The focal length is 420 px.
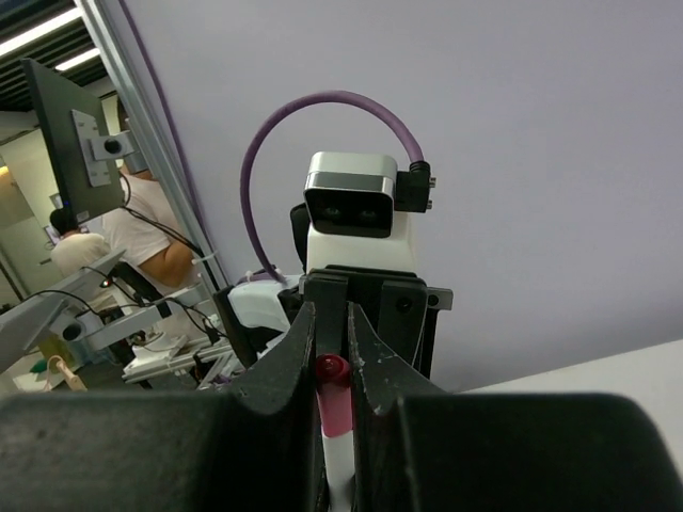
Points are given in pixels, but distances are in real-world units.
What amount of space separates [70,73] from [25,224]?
65.71 inches

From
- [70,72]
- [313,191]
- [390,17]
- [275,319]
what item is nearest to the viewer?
[313,191]

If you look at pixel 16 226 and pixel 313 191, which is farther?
pixel 16 226

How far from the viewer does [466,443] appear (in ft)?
0.104

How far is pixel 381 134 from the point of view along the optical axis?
63.9 centimetres

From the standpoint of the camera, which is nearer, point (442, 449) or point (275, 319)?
point (442, 449)

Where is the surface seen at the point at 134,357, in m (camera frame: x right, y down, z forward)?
(-0.646, 0.318, 1.308)

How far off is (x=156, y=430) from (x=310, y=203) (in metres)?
0.173

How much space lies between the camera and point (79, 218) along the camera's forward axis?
1.877 ft

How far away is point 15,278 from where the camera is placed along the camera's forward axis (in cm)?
423.1

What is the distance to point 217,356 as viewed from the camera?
47.73 inches

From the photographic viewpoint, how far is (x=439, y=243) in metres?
0.692

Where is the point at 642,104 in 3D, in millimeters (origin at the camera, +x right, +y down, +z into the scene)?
(438, -221, 597)

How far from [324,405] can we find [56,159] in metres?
0.573

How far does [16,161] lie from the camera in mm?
4227

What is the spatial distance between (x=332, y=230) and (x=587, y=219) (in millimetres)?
589

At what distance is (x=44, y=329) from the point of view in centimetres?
62.1

